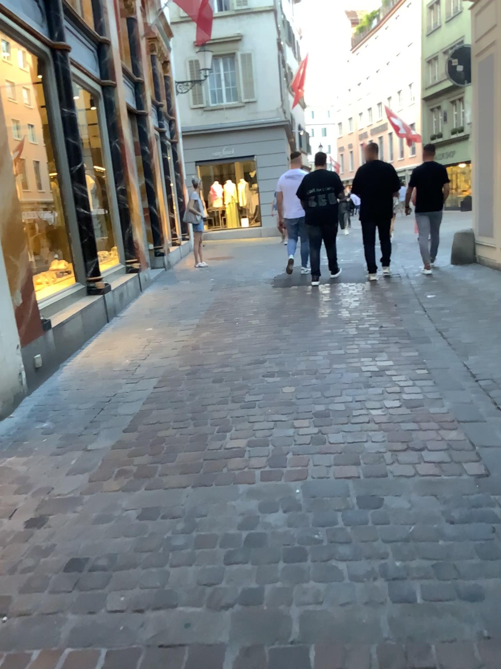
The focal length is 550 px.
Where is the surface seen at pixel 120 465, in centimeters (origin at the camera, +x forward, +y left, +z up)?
(282, 66, -70)

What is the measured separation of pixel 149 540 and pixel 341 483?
2.79 feet

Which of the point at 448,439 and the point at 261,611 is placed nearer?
the point at 261,611

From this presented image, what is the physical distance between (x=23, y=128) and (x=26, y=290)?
137cm

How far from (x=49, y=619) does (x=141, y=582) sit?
305 mm

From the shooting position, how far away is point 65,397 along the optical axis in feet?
13.1

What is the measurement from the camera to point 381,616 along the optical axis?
1.65 meters

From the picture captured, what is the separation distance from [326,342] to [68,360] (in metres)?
2.30

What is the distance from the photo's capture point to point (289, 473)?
2551mm

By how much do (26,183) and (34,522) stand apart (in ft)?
9.85

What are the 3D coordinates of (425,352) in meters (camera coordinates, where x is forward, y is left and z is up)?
(4.10, -1.31, -0.19)

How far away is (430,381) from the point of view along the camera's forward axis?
353cm

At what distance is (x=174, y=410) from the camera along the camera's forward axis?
350 centimetres

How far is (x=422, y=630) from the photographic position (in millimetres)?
1593

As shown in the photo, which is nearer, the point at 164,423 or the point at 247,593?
the point at 247,593

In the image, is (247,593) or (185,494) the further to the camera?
(185,494)

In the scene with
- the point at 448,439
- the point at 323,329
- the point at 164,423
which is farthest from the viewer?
the point at 323,329

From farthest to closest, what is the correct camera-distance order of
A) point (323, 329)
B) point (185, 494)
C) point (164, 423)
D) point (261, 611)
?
point (323, 329), point (164, 423), point (185, 494), point (261, 611)

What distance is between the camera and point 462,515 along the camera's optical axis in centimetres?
211

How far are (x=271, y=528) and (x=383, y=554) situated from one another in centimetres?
44

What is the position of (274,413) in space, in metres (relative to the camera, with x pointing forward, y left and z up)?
(3.28, -0.15, -0.51)

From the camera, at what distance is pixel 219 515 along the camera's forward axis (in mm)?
2266

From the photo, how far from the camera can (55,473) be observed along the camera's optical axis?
283 cm
